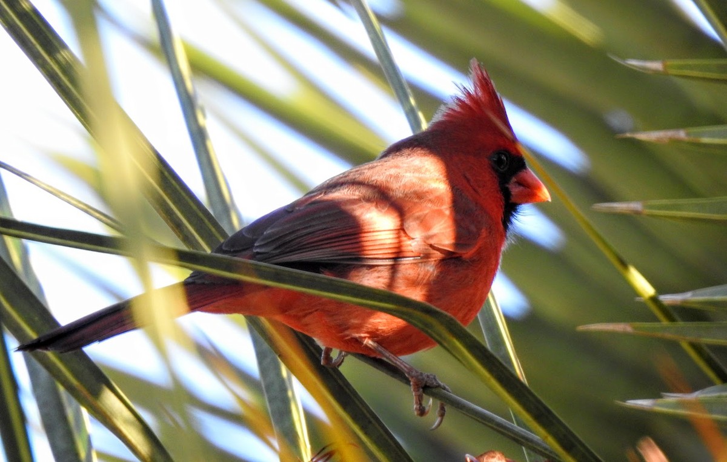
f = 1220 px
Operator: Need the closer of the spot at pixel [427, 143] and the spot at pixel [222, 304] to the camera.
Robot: spot at pixel [222, 304]
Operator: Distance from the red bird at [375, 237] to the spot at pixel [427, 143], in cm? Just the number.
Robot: 8.7
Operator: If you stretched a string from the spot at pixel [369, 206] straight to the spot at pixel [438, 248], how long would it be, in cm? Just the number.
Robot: 3.1
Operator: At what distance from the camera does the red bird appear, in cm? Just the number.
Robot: 46.1
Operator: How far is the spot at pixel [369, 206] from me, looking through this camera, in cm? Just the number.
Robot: 47.4
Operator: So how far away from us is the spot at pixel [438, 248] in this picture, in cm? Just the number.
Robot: 46.9
